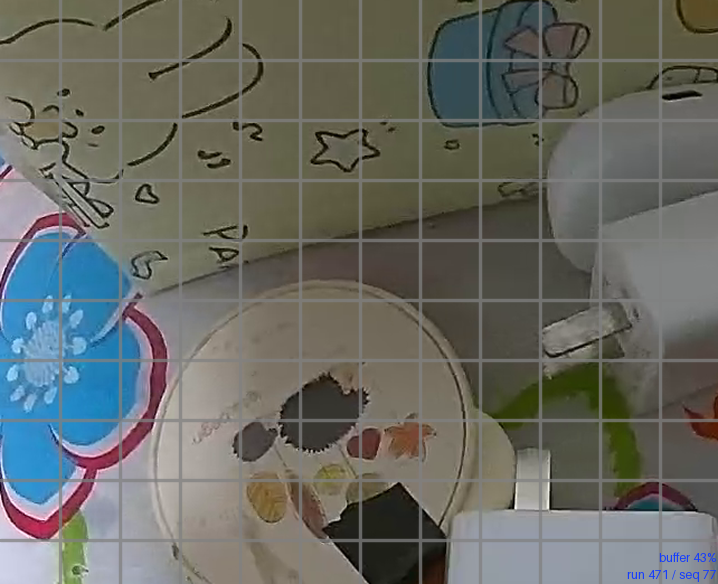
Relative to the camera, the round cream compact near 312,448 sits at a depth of 0.137 meters.
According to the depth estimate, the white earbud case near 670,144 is 0.113 meters from the camera.
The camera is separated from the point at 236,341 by 0.158 meters.
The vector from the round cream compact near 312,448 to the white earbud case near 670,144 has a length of 0.090 meters.
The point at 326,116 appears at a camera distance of 0.125 meters.
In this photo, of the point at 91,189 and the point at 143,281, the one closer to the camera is the point at 91,189.
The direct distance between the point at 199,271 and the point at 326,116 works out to 0.058 meters.
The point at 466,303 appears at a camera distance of 0.151 meters.
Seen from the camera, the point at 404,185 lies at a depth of 0.145 meters.
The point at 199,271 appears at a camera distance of 0.166 meters.
